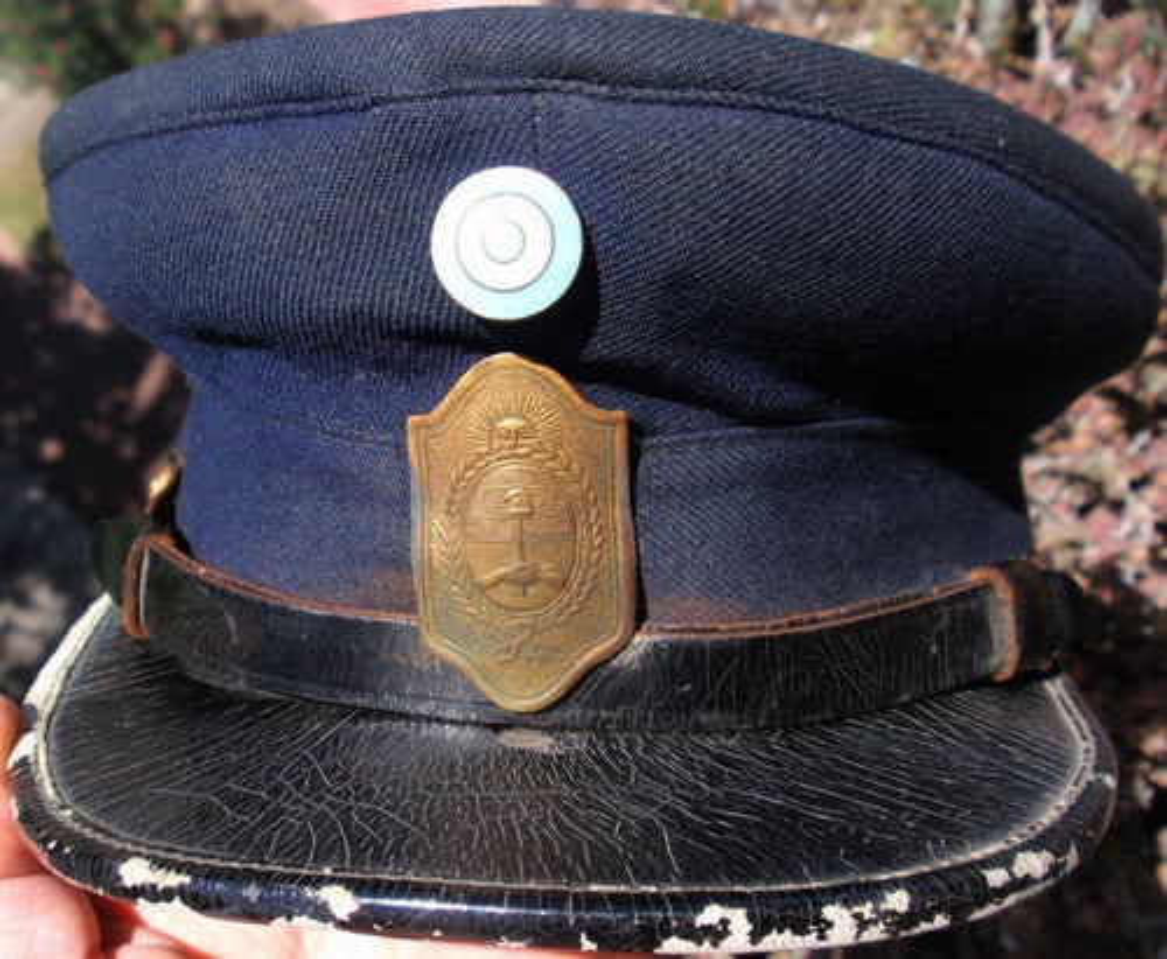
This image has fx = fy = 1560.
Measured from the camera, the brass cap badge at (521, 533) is 0.275m away.
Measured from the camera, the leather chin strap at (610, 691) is 0.283m away.
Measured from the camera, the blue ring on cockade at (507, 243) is 0.255m away.
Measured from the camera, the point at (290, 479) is 0.304m away.
